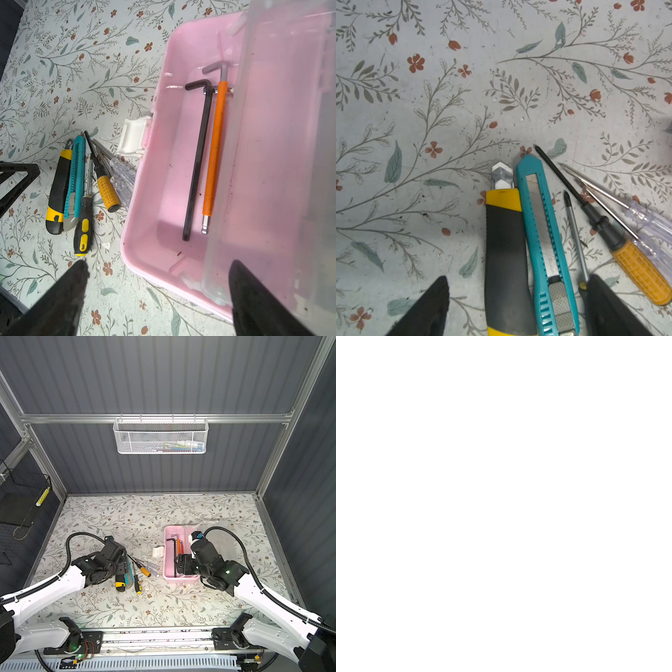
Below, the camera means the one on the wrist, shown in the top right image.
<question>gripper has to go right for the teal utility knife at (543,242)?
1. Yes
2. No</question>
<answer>1. Yes</answer>
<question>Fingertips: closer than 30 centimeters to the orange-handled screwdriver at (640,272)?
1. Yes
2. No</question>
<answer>1. Yes</answer>
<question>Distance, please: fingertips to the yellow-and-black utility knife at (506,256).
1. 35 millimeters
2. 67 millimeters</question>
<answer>2. 67 millimeters</answer>
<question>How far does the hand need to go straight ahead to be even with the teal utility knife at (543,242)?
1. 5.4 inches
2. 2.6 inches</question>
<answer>2. 2.6 inches</answer>
